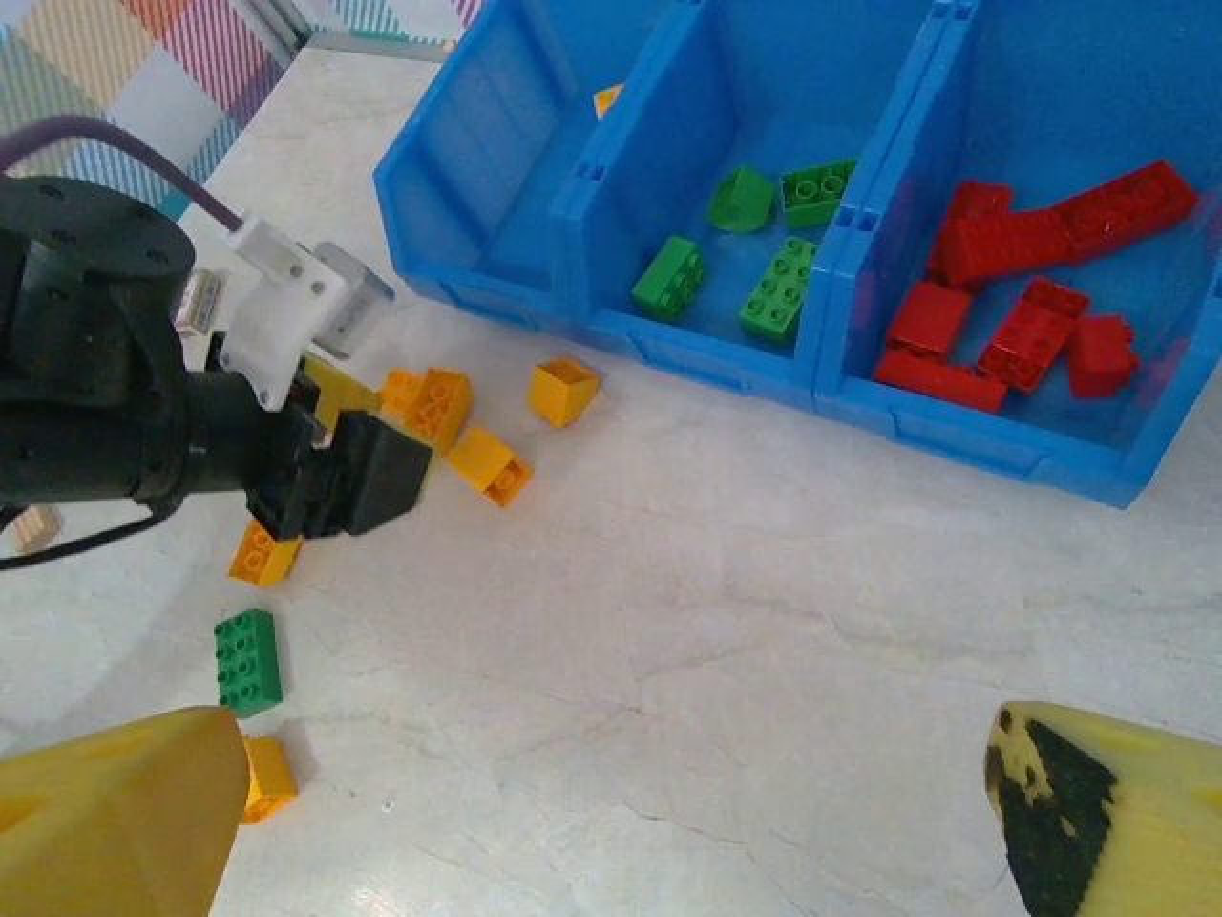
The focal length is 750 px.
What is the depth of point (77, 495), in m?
0.29
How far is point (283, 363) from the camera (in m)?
0.33
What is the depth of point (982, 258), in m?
0.40
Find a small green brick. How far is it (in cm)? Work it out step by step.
Pixel: (663, 291)
Edges: (651, 266), (693, 296)
Apparent size = √((693 - 651)² + (296 - 266)²) = 52 px
Actual size ≈ 3.4 cm
Distance from the camera = focal length × actual size / apparent size = 750 × 3.4 / 52 = 49.0 cm
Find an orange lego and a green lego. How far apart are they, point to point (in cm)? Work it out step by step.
Orange lego: at (485, 463), depth ≈ 46.8 cm
Green lego: at (249, 667), depth ≈ 47.6 cm
Difference across the image ≈ 20.1 cm
Depth difference = 47.6 - 46.8 = 0.8 cm
Total distance = √(difference across the image² + depth difference²) = √(20.1² + 0.8²) = 20.1 cm
